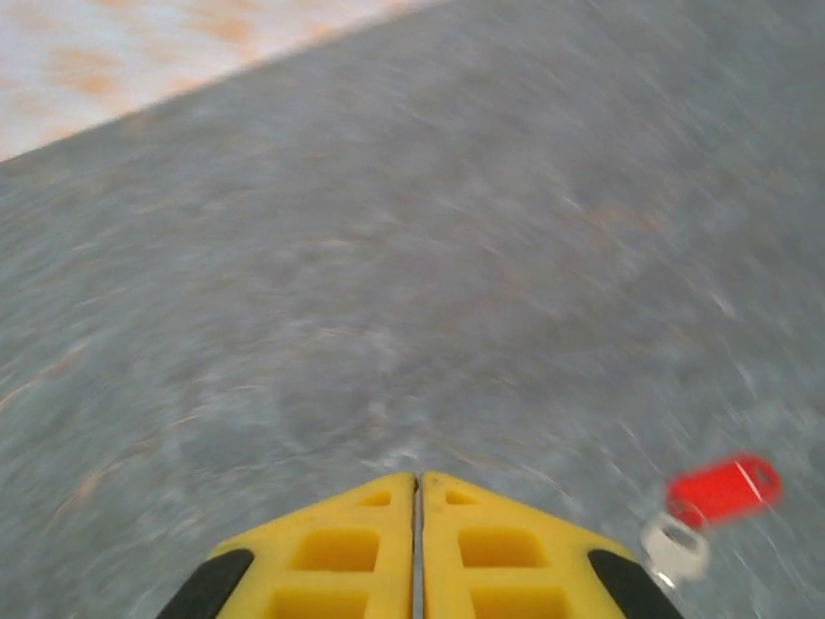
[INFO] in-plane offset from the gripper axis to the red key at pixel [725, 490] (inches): 5.5 right; 4.0 down
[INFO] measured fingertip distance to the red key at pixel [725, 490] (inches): 7.8
